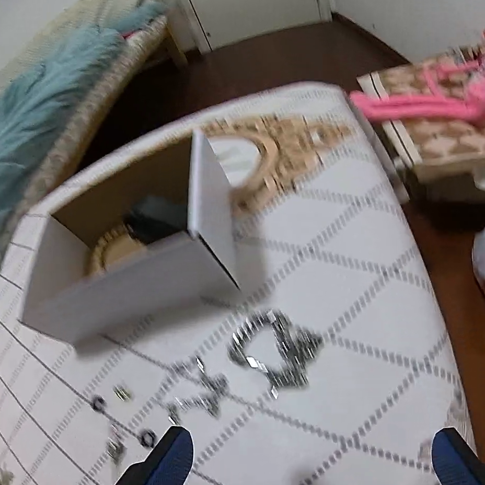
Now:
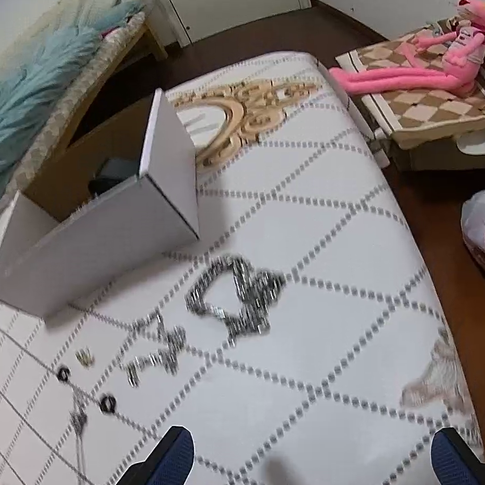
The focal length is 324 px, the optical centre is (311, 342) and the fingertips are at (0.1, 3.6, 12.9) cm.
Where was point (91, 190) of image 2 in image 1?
[128, 226]
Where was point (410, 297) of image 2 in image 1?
[432, 363]
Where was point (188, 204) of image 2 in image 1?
[229, 254]
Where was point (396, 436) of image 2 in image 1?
[414, 483]
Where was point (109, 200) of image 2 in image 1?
[160, 255]
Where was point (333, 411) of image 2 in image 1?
[362, 460]
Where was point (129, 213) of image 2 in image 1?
[176, 265]
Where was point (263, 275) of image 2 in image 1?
[302, 334]
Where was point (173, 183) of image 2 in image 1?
[217, 235]
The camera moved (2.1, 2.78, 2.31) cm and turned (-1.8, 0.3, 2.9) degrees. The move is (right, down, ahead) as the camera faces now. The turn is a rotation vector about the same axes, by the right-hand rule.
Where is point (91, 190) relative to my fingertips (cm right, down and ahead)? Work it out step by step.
Same point in image 1: (128, 226)
Lens distortion: too large to triangulate
Depth ≈ 19.5 cm
Right of the camera ≈ -17.9 cm
Down from the camera ≈ -12.3 cm
Offset = (right, down, depth) - fingertips = (-17.9, -12.3, 19.5) - (0.1, 3.6, 12.9) = (-18.0, -15.9, 6.6) cm
If I closed now, would that point be between the fingertips? no
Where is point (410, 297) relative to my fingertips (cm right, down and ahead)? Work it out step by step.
Same point in image 1: (432, 363)
Lens distortion: small
With the camera's turn undone = (432, 363) rotated by (1.8, -0.3, -2.9) degrees = (431, 347)
Disparity in y = 347 - 297 = 50 px
Pixels from centre = 347 - 342 = 5 px
Depth = (focal length × move down - pixels from centre × move ahead) / disparity = (324 × 2.78 - 5 × 2.31) / 50 = (900.72 - 11.55) / 50 = 889.17 / 50 = 17.8 cm
Right of the camera ≈ 5.6 cm
Down from the camera ≈ -2.6 cm
Offset = (right, down, depth) - fingertips = (5.6, -2.6, 17.8) - (0.1, 3.6, 12.9) = (5.5, -6.2, 4.9) cm
If I closed now, would that point be between the fingertips? no
